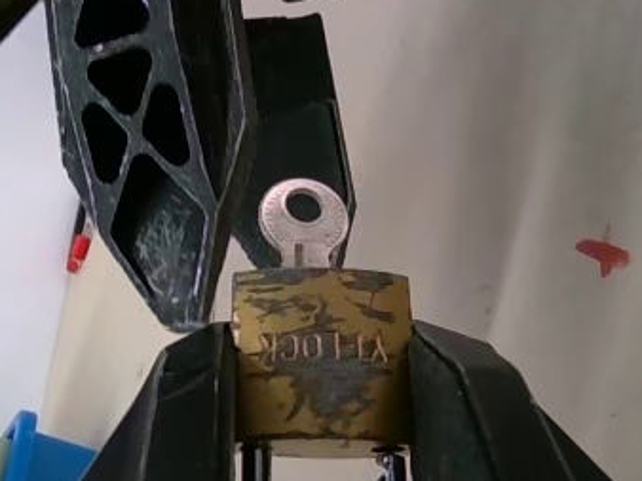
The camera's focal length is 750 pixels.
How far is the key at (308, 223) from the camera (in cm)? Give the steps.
Real size: about 1.3 cm
Edges: (259, 223), (348, 223)
Apparent size = 348 - 259 = 89 px
Depth = focal length * real size / apparent size = 750 * 1.3 / 89 = 11.0 cm
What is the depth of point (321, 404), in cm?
9.0
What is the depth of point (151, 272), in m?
0.103
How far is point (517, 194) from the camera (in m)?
0.196
